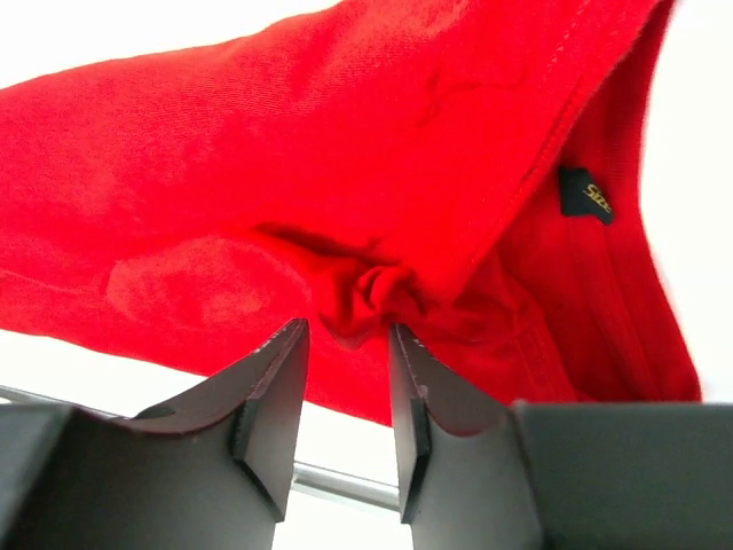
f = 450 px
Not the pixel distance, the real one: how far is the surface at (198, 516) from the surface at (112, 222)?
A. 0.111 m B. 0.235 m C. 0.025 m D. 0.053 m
B. 0.235 m
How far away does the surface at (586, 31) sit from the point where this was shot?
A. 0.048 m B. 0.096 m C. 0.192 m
B. 0.096 m
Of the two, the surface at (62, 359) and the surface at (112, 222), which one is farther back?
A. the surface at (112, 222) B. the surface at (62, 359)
B. the surface at (62, 359)
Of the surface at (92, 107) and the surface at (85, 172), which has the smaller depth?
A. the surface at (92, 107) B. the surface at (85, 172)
A. the surface at (92, 107)
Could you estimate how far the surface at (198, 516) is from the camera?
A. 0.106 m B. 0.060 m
B. 0.060 m
